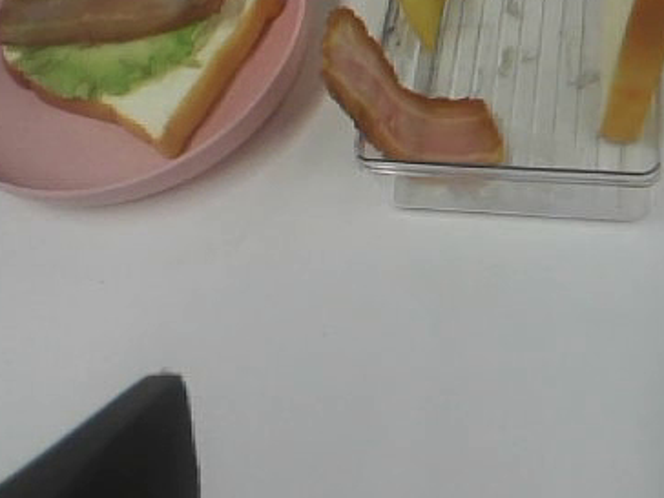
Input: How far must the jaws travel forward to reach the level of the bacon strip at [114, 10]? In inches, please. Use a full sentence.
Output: In the gripper's forward direction, the gap from the tips to the bacon strip at [114, 10] measures 15.2 in.
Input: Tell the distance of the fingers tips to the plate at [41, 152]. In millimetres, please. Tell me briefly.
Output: The plate at [41, 152] sits 415 mm from the gripper's fingertips.
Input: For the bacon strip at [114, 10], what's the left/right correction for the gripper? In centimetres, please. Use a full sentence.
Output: The lateral shift required before the jaws line up with the bacon strip at [114, 10] is 17.8 cm to the left.
